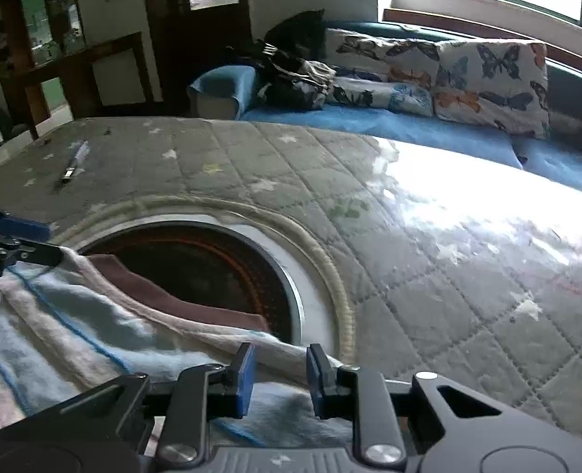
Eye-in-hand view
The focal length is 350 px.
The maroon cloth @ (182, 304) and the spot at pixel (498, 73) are 66.3in apart.
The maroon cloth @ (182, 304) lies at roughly 8.7in from the camera.
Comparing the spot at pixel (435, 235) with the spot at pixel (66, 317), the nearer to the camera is the spot at pixel (66, 317).
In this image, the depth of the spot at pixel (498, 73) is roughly 50.1in.
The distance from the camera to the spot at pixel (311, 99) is 54.8in.
